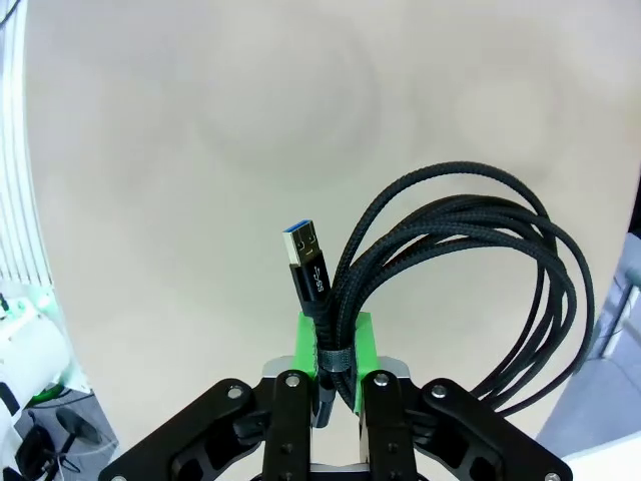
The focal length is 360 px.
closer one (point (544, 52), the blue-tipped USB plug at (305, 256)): the blue-tipped USB plug at (305, 256)
